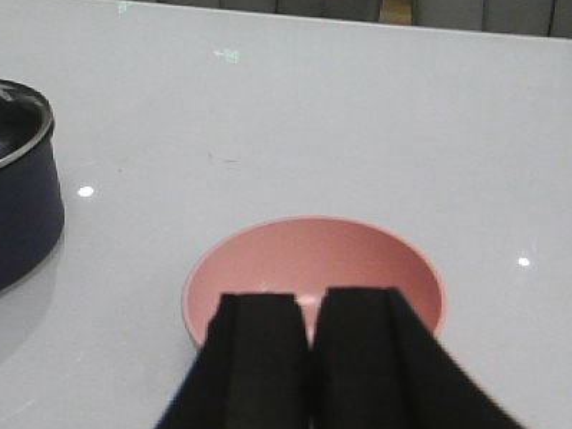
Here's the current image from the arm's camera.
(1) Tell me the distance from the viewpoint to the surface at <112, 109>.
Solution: Roughly 0.694 metres from the viewpoint.
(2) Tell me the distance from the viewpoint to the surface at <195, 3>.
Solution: Roughly 1.398 metres from the viewpoint.
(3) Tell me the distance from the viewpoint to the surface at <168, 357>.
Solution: Roughly 0.414 metres from the viewpoint.
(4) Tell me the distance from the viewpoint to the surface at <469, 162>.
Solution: Roughly 0.597 metres from the viewpoint.
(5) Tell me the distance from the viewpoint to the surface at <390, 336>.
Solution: Roughly 0.107 metres from the viewpoint.
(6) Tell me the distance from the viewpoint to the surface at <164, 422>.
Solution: Roughly 0.088 metres from the viewpoint.
